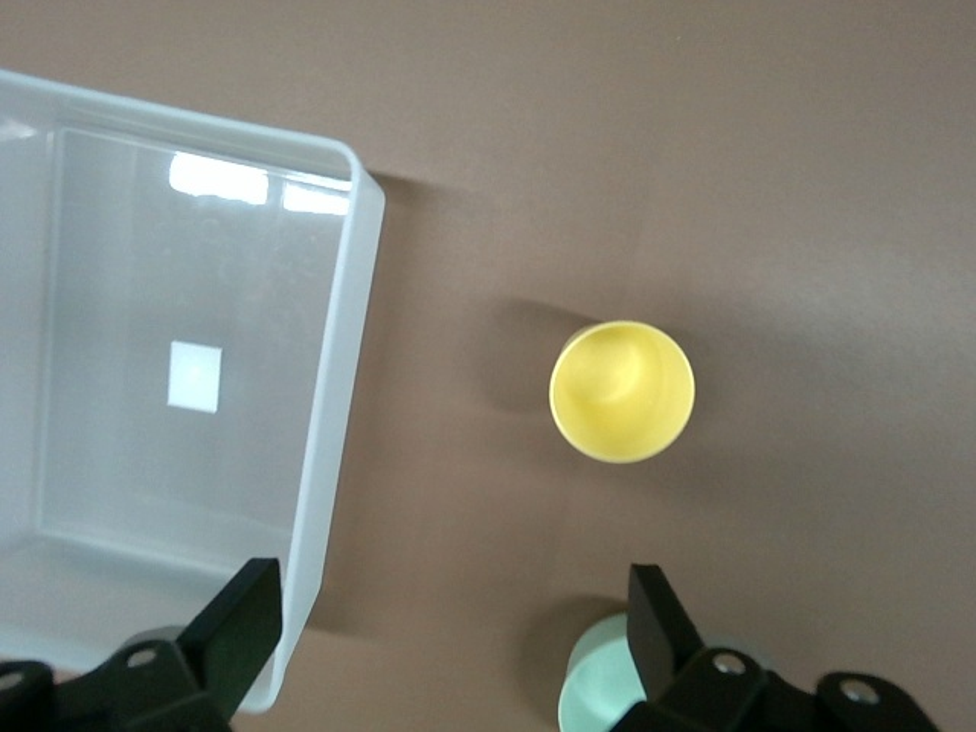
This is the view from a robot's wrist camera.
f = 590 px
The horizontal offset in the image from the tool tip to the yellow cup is 3.8 in to the right.
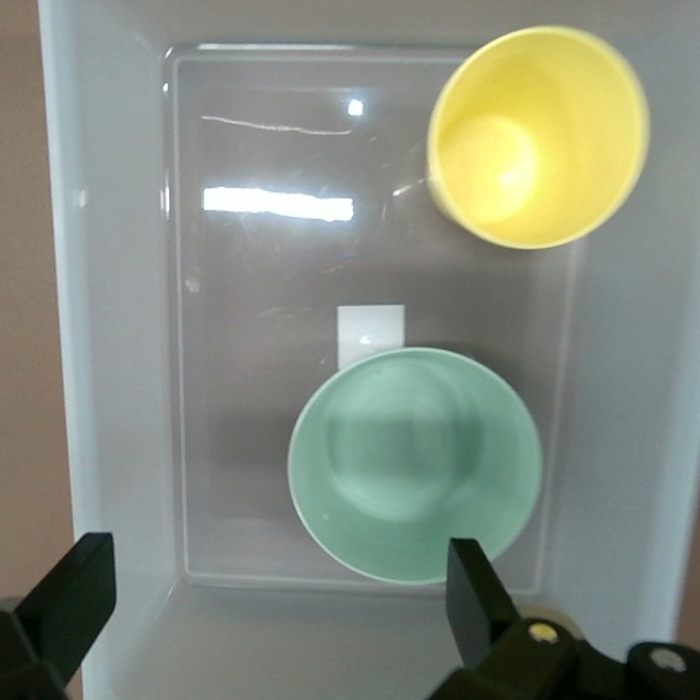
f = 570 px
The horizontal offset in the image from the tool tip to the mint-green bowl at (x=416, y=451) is 2.6 in to the right.
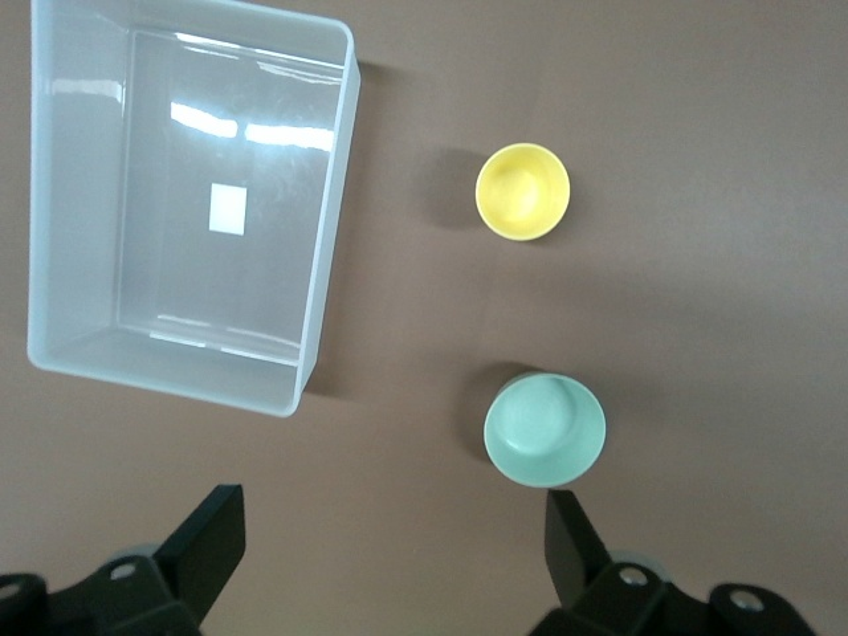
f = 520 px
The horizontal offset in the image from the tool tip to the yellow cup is 4.0 in to the right.
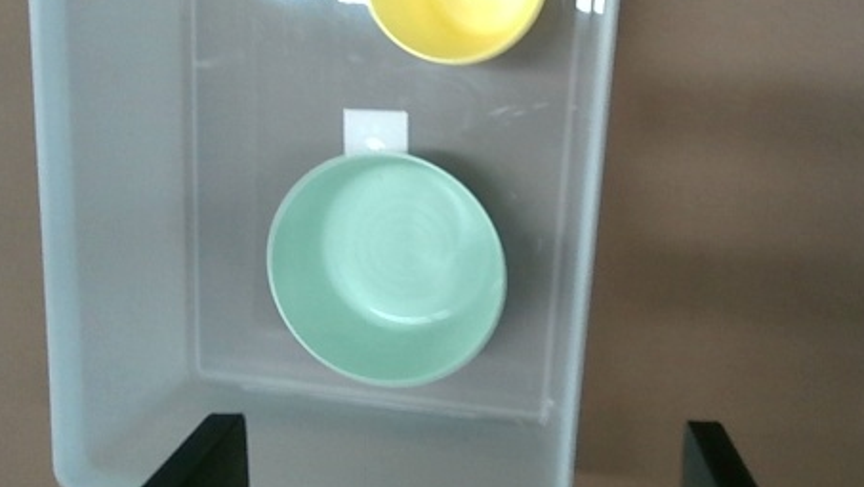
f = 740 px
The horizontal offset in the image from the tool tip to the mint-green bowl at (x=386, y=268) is 2.4 in to the left.
